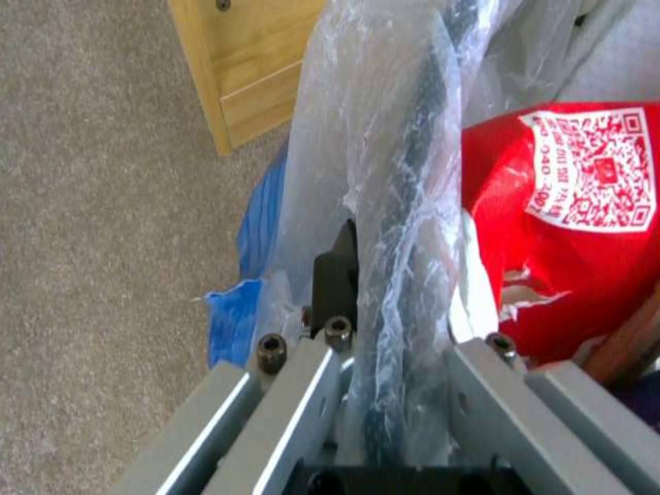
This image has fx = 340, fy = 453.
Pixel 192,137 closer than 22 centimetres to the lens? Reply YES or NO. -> NO.
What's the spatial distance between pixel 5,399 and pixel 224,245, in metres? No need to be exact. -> Roughly 0.23 metres.
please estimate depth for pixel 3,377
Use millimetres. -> Roughly 320 millimetres.
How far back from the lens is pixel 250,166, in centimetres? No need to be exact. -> Roughly 39 centimetres.
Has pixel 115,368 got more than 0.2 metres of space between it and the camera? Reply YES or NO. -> YES.
